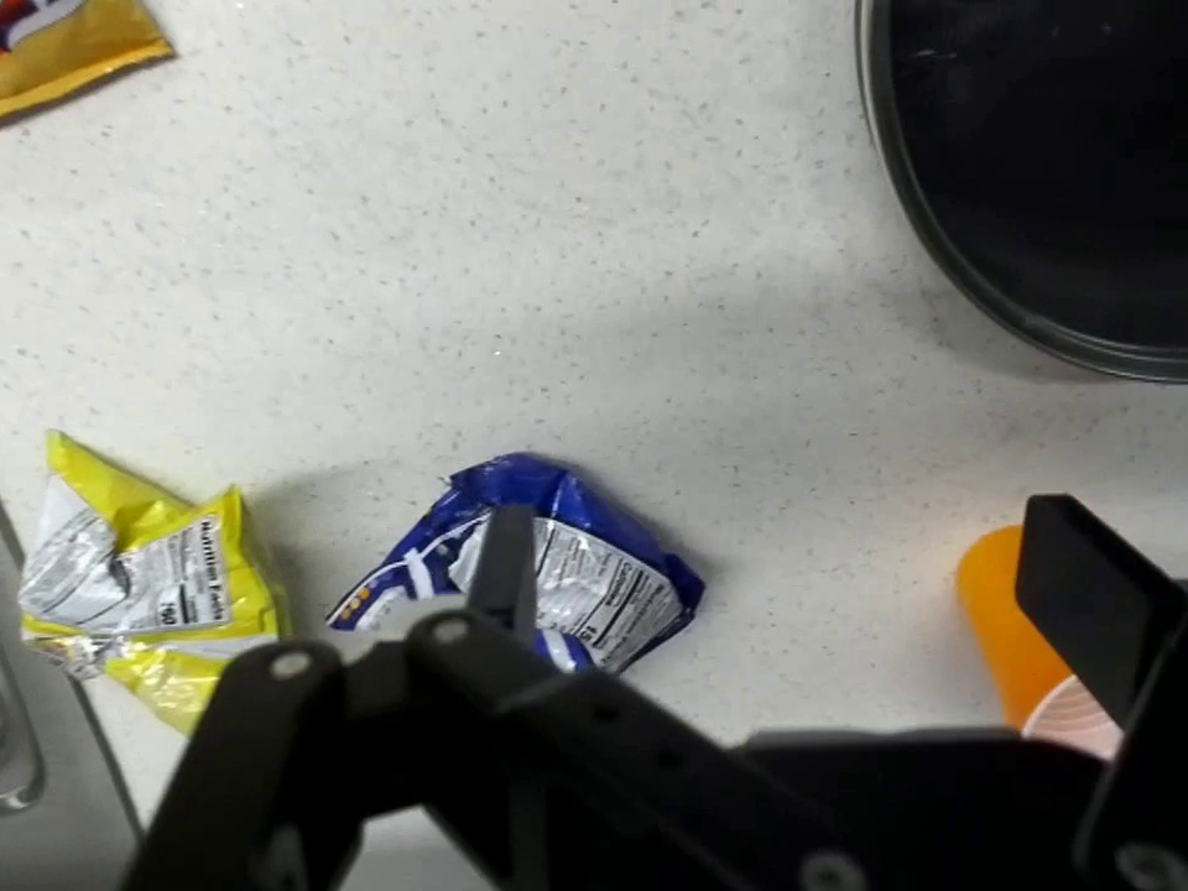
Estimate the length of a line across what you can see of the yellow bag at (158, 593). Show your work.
True span: about 12.0 cm
Edge pixels: (30, 554), (282, 631)
Apparent span = sqrt((282 - 30)^2 + (631 - 554)^2) = 264 px
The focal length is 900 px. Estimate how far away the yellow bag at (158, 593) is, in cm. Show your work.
Distance = focal length * true span / apparent span = 900 * 12.0 / 264 = 40.9 cm
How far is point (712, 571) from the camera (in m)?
0.453
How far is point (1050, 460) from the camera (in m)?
0.431
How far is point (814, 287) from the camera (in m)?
0.393
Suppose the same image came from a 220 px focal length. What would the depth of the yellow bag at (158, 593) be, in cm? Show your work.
Distance = focal length * true span / apparent span = 220 * 12.0 / 264 = 10.0 cm
